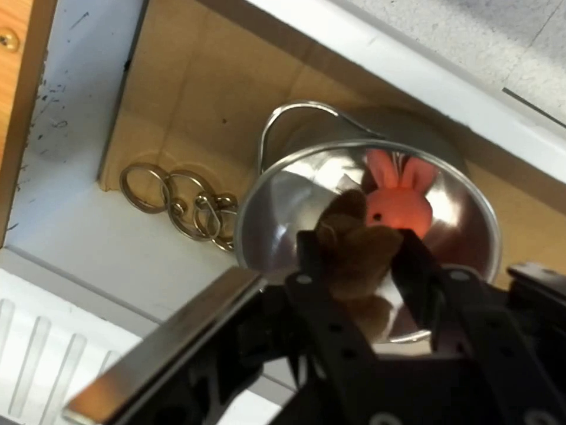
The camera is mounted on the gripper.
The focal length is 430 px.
Input: what's the real distance the spot at (549,407) to the spot at (135,50)
(Unit: millimeters)
Output: 228 millimetres
Input: Is the spot at (120,107) less than 160 millimetres away from where the picture was taken?
Output: no
Input: Give the depth of the spot at (549,407) relative to the camera. (Unit: millimeters)
Output: 70 millimetres
Input: how far the spot at (118,407) from the spot at (355,95)
(Unit: millimeters)
Output: 181 millimetres
Input: Tell me which of the spot at (39,54) and the spot at (135,50) sits nearer to the lens.
Output: the spot at (39,54)
Input: Assess if the spot at (118,407) is at a larger distance from the camera than the spot at (355,95).
Output: no
Input: What is the depth value of the spot at (16,383) (millimeters)?
Output: 231 millimetres
